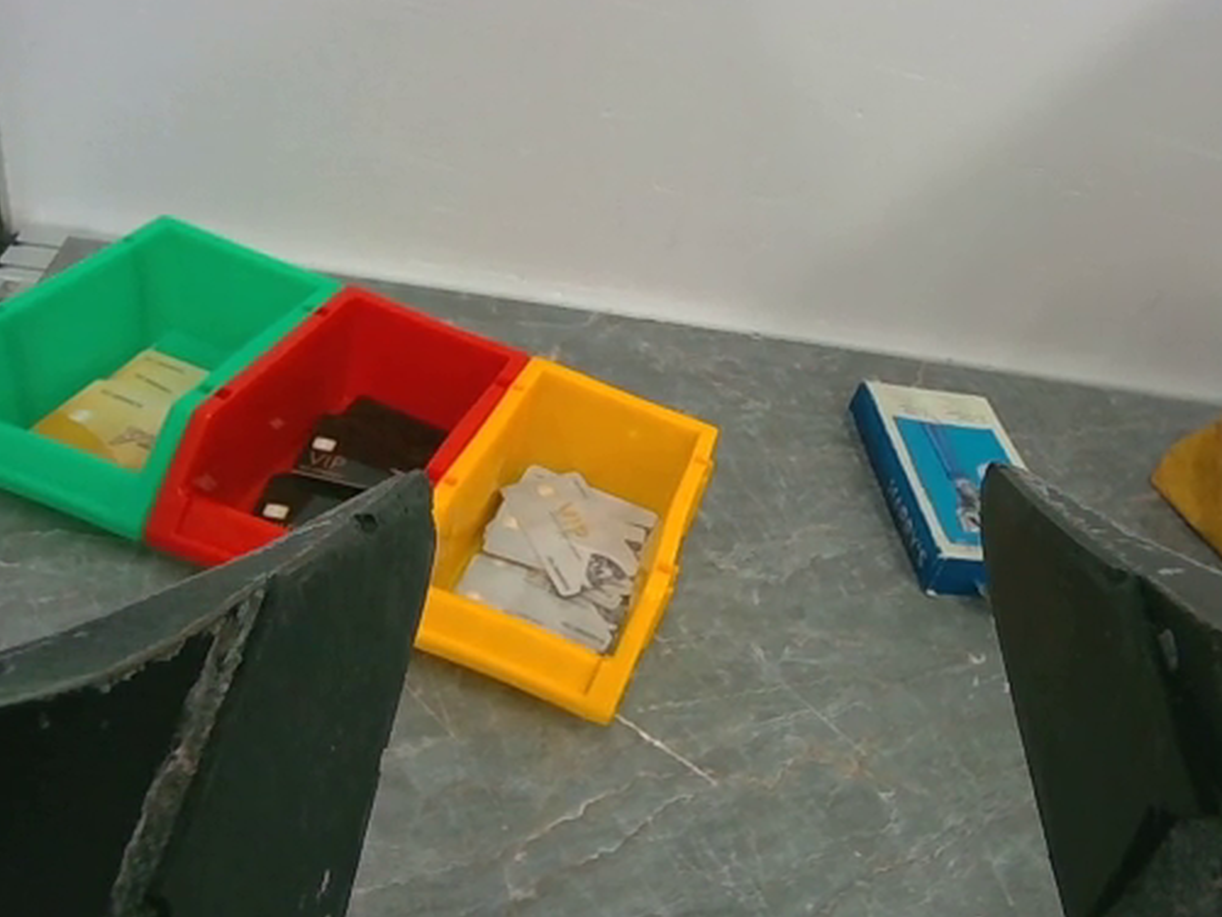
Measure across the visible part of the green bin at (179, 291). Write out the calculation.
Actual span ~ 18.4 cm
Opposite edges: (6, 489), (209, 233)
Apparent span = sqrt((209 - 6)**2 + (489 - 233)**2) = 327 px
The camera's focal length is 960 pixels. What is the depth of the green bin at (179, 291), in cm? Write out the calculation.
Depth = focal length * actual span / apparent span = 960 * 18.4 / 327 = 54.0 cm
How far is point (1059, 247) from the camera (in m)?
0.874
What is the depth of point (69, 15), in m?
0.612
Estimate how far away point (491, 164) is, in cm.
72.5
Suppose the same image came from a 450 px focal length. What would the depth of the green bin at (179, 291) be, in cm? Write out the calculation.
Depth = focal length * actual span / apparent span = 450 * 18.4 / 327 = 25.3 cm
